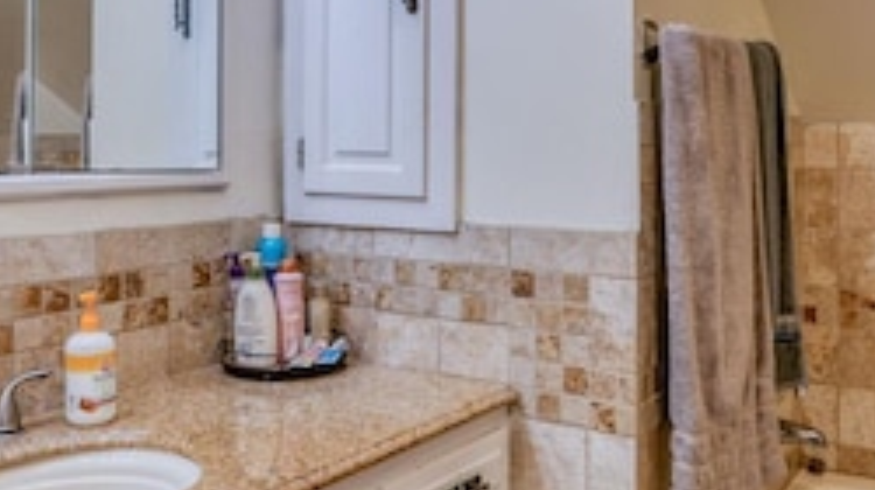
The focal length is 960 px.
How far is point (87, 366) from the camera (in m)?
1.529
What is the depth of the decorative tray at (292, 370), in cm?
179.9
